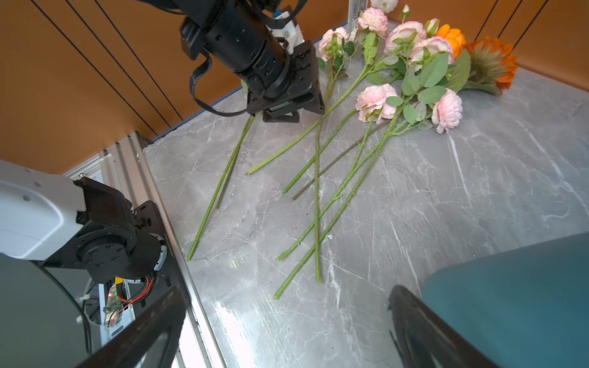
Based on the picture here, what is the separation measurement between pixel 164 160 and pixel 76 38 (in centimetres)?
23.2

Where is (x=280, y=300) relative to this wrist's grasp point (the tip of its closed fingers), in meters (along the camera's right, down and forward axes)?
(-0.008, 0.104, 0.182)

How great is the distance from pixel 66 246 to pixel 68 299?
0.207 m

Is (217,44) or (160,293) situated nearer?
(217,44)

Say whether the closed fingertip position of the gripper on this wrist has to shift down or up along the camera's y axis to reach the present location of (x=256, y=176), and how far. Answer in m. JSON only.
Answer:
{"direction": "up", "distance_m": 0.053}

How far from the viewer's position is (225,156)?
0.417 meters

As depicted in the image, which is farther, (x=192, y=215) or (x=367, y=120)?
(x=367, y=120)

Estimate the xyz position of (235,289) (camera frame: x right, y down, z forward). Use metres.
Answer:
(-0.074, 0.148, 0.292)

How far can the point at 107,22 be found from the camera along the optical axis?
365mm

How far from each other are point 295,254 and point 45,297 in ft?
1.321

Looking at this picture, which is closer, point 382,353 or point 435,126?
point 382,353

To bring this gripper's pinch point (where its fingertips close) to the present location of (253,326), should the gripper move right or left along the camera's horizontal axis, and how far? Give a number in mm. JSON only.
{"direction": "left", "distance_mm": 43}

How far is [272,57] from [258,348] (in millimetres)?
319

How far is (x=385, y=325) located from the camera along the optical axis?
24.7cm

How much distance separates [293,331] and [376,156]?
0.917 feet

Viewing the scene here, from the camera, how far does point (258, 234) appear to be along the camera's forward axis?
0.326m

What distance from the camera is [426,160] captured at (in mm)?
346

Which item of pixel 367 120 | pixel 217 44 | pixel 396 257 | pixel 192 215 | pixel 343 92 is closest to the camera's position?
pixel 217 44

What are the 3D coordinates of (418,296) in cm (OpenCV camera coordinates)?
(16.2, 13.8, 25.6)

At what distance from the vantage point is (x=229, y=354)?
0.256 m

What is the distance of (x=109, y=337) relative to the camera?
0.285 m

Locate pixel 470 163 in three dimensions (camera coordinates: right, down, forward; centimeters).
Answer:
(29.4, -2.1, 33.1)

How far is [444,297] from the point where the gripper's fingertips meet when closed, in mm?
207

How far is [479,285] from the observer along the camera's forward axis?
0.553ft

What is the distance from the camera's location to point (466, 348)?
0.194 feet

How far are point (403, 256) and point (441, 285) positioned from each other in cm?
6.1

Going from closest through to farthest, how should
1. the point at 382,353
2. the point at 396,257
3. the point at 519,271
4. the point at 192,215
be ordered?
1. the point at 519,271
2. the point at 382,353
3. the point at 396,257
4. the point at 192,215
